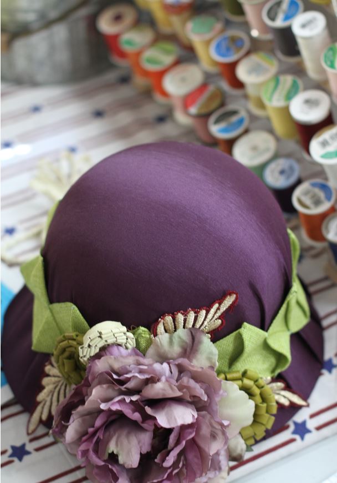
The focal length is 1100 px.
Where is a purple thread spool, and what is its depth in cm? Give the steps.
Position in the image: (282, 181)
Edges: (279, 157), (287, 212)
Apparent size = sqrt((287 - 279)^2 + (212 - 157)^2) = 56 px
True size ≈ 3.7 cm
Depth = focal length * true size / apparent size = 1100 * 3.7 / 56 = 72.7 cm
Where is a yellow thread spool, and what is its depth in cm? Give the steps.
Position in the image: (281, 103)
Edges: (280, 75), (283, 139)
Apparent size = sqrt((283 - 280)^2 + (139 - 75)^2) = 64 px
True size ≈ 4.2 cm
Depth = focal length * true size / apparent size = 1100 * 4.2 / 64 = 72.2 cm
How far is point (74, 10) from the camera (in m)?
0.838
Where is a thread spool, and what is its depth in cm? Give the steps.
Position in the image: (312, 41)
Edges: (308, 11), (316, 80)
Apparent size = sqrt((316 - 308)^2 + (80 - 11)^2) = 69 px
True size ≈ 4.3 cm
Depth = focal length * true size / apparent size = 1100 * 4.3 / 69 = 68.6 cm
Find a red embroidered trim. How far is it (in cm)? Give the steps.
Position in the image: (198, 311)
Edges: (152, 327), (236, 303)
Apparent size = sqrt((236 - 152)^2 + (327 - 303)^2) = 87 px
True size ≈ 4.6 cm
Depth = focal length * true size / apparent size = 1100 * 4.6 / 87 = 58.2 cm
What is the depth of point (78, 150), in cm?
82.1
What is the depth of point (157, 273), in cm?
58.2
